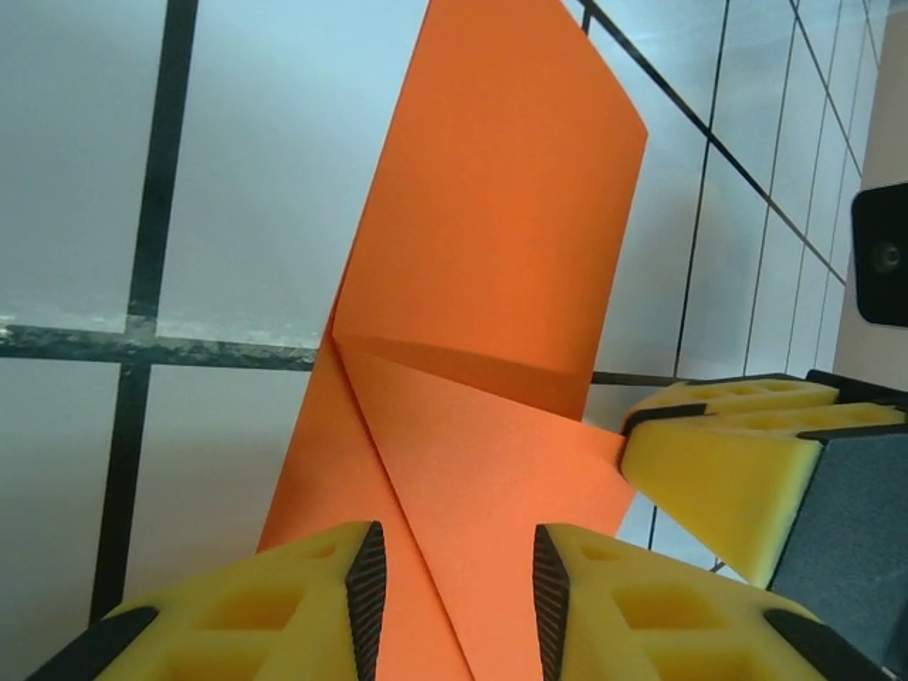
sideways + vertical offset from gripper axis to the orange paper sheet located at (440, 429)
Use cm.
0.4 left, then 0.2 up
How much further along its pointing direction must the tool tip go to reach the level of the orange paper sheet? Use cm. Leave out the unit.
3.2
